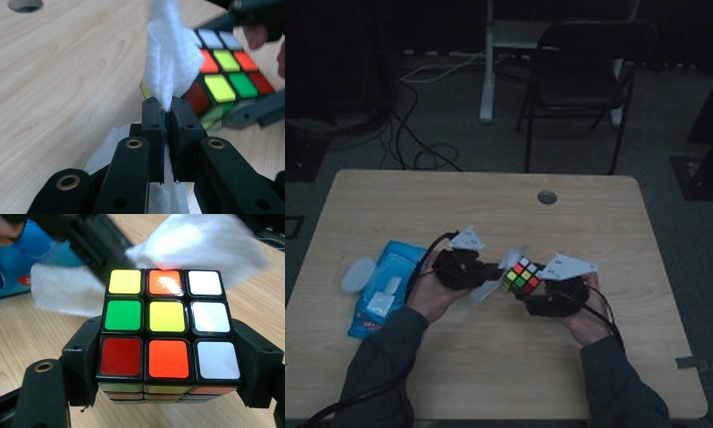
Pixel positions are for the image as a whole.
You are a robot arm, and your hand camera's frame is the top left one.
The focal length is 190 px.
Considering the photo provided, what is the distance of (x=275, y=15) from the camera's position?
0.132 meters

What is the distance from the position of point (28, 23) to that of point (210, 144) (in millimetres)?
315

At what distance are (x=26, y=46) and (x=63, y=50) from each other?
1.85 inches

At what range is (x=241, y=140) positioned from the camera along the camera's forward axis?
0.222 m

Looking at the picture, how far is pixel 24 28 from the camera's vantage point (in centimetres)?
27.3

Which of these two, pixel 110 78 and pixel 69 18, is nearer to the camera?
pixel 110 78

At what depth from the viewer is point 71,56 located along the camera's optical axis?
25.6cm

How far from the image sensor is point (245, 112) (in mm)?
105

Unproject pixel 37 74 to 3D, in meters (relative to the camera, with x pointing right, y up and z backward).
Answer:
(-0.126, 0.039, -0.233)

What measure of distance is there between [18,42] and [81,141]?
0.559 ft

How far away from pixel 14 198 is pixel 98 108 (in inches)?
4.32

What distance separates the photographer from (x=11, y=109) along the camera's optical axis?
0.668 ft

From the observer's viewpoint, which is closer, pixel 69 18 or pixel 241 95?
pixel 241 95

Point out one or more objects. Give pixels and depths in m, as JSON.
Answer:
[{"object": "folded white wipe", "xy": [170, 58], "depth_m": 0.097}]

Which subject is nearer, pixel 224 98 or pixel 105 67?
pixel 224 98

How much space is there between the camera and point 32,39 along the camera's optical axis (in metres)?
0.264

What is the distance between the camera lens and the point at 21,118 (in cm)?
19.9

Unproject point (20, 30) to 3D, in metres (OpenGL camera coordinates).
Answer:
(-0.169, 0.106, -0.270)
